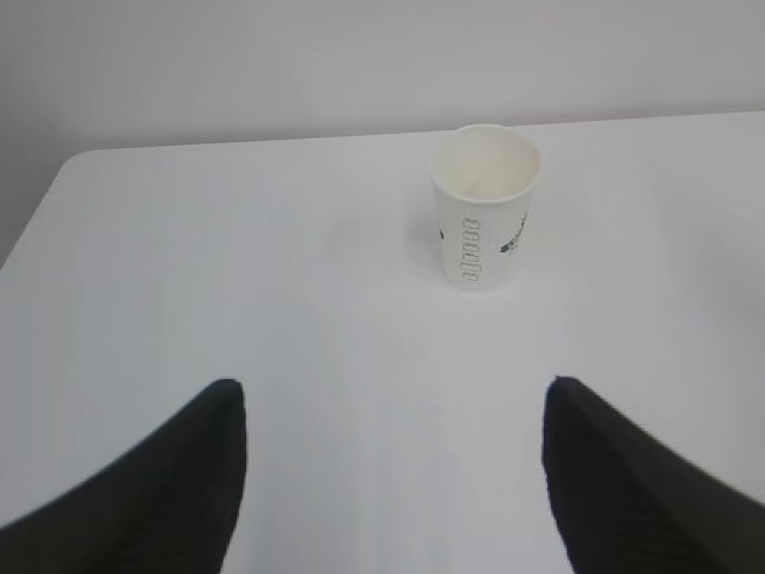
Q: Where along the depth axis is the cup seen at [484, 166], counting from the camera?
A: Close to 48.0 centimetres.
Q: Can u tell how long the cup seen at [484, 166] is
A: I'd say 13.0 centimetres.
